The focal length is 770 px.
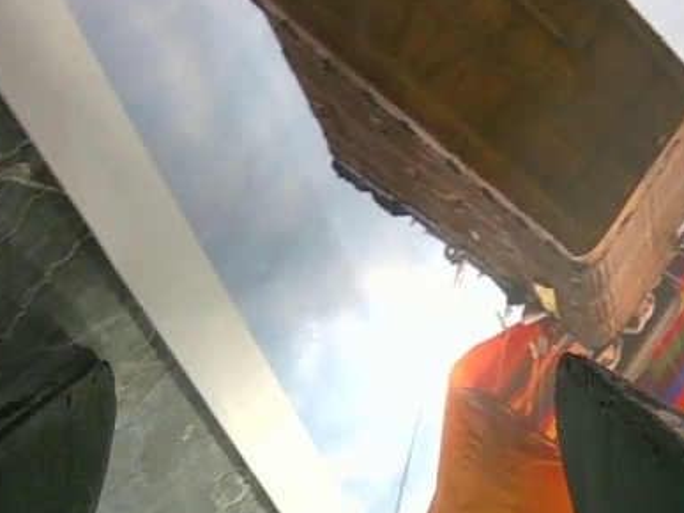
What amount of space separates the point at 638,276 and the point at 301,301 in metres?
0.15

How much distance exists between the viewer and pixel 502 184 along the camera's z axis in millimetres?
206

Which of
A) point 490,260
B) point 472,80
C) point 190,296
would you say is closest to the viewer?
point 190,296

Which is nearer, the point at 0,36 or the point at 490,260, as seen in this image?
the point at 0,36

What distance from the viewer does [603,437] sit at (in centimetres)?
11.9

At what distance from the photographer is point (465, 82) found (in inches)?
7.34

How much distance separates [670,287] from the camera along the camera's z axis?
0.939 ft

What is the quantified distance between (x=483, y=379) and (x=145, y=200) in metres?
0.12

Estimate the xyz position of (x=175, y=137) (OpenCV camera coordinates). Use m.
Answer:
(-0.031, -0.022, 0.143)

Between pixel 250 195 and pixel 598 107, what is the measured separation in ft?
0.39

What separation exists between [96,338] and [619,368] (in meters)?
0.20

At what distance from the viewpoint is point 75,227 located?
0.14 metres

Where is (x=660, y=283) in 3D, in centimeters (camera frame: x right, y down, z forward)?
(11.7, 1.0, 28.0)

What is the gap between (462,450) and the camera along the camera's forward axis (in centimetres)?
23.0

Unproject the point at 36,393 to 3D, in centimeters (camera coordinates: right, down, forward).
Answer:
(-4.8, 2.2, 11.9)

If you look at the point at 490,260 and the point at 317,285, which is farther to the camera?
the point at 490,260

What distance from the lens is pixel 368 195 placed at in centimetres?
17.6

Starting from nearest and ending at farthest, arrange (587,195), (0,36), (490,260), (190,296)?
(0,36), (190,296), (490,260), (587,195)

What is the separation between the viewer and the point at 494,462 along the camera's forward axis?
0.799 ft

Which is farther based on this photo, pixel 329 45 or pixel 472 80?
pixel 472 80

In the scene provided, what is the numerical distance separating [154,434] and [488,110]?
112mm

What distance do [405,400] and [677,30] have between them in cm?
14.5

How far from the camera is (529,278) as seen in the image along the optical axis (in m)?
0.23
